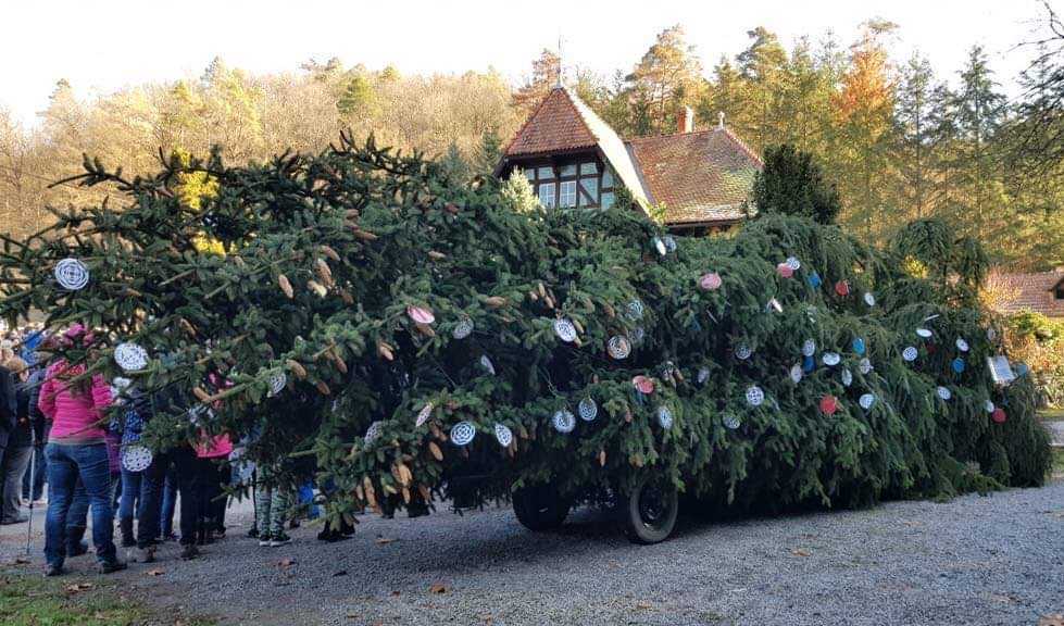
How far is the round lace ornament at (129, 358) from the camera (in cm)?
493.4
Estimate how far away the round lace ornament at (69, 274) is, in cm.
498.0
